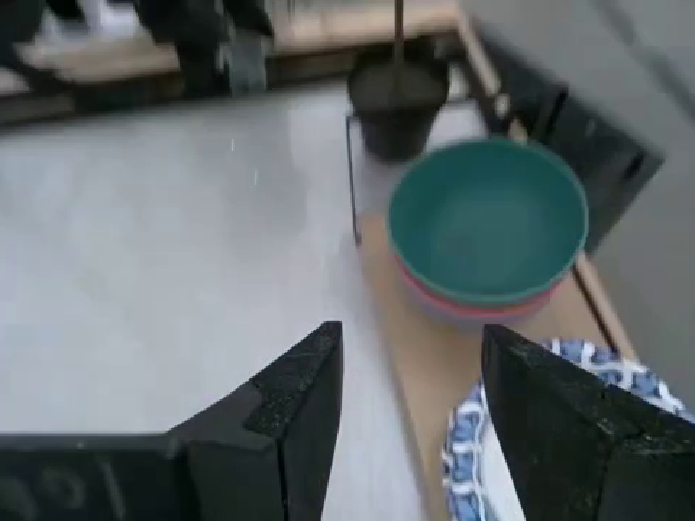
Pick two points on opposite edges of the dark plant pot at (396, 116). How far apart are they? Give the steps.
True size: about 12.5 cm
Opposite edges: (355, 112), (448, 89)
Size in pixels = sqrt((448 - 355)^2 + (112 - 89)^2) = 96 px
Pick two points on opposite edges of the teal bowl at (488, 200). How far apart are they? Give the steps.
True size: about 16.1 cm
Opposite edges: (388, 222), (587, 222)
Size in pixels = 587 - 388 = 199 px
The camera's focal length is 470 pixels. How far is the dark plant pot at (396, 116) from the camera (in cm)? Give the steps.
Distance = focal length * true size / size in pixels = 470 * 12.5 / 96 = 61.2 cm
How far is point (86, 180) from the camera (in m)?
0.636
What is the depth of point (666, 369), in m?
1.278
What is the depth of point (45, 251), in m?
0.572
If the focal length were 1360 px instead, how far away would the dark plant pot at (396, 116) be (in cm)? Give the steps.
Distance = focal length * true size / size in pixels = 1360 * 12.5 / 96 = 177.1 cm
